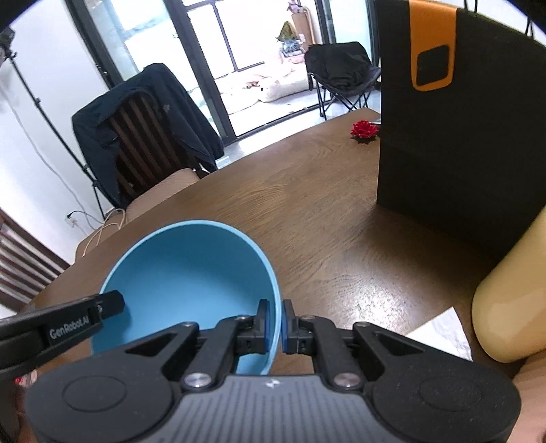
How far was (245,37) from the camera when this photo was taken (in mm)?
2588

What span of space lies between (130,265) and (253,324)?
123 mm

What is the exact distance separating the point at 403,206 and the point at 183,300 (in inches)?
13.36

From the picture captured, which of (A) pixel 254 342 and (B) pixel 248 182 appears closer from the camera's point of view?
(A) pixel 254 342

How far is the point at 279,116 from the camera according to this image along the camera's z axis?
2.10 meters

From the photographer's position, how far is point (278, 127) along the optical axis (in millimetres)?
2006

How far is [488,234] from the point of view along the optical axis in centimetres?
25.4

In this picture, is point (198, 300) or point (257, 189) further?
point (257, 189)

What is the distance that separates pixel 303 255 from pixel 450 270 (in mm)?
226

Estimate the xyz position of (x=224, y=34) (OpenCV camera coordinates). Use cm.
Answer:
(-65.1, -280.0, 243.7)

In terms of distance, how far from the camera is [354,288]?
0.33 meters

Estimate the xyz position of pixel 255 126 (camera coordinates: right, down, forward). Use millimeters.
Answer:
(-164, -1079, 2094)

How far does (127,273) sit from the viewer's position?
0.563 feet

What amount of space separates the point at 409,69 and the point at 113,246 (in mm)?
627

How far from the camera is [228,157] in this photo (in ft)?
6.26

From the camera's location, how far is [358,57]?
1434 mm

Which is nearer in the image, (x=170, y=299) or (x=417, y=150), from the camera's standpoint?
(x=170, y=299)

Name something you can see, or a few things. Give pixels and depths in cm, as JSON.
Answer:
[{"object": "small red fabric rose", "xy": [364, 130], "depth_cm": 48.6}]
